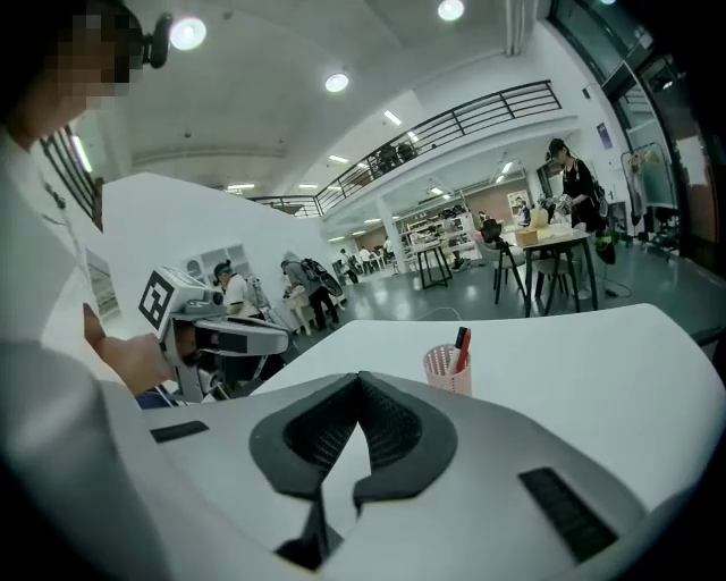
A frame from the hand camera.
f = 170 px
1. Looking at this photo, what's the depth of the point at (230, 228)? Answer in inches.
94.2 inches
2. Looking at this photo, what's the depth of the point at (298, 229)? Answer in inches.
143.6 inches
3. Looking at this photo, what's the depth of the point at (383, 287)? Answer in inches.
165.6 inches
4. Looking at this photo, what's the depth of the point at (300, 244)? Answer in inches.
140.8 inches
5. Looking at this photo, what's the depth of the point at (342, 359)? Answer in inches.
22.7 inches
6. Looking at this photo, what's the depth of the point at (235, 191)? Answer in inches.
175.2 inches
